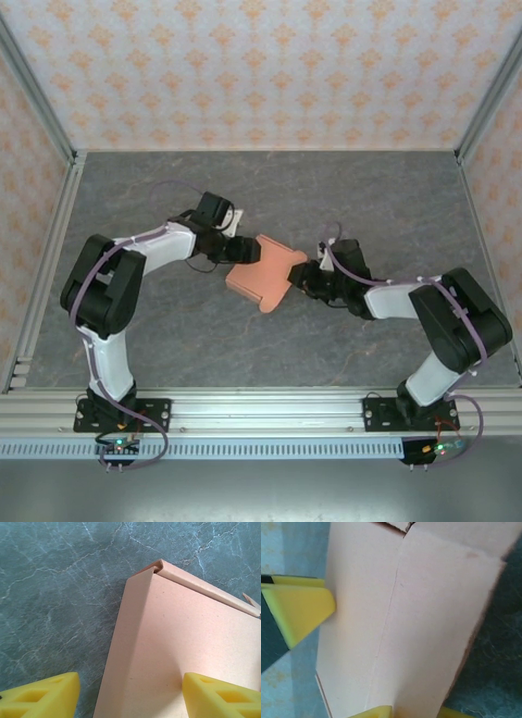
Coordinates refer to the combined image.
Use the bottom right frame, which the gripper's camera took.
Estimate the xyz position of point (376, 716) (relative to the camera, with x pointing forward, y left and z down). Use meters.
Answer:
(0.080, 0.005, 0.034)

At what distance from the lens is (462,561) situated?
0.223 ft

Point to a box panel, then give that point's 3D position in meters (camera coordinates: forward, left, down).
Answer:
(420, 606), at (0.083, -0.010, -0.005)

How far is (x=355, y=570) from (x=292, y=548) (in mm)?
441

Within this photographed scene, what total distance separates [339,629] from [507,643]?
4.14 inches

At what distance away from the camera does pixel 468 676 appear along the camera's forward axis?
0.377 feet

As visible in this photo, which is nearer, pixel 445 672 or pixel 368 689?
pixel 445 672

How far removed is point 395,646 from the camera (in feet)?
0.316

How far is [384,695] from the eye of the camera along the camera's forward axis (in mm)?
105

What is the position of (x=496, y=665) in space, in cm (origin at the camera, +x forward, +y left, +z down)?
(10.1, -4.8, 2.1)

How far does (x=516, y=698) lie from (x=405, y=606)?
0.201 feet

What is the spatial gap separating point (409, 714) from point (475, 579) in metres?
0.056

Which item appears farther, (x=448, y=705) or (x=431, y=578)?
(x=448, y=705)

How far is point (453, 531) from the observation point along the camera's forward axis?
0.238ft

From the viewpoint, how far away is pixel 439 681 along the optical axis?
0.249 feet

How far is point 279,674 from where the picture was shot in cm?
66.7

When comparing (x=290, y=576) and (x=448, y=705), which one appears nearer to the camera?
(x=448, y=705)

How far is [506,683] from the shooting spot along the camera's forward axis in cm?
9.7
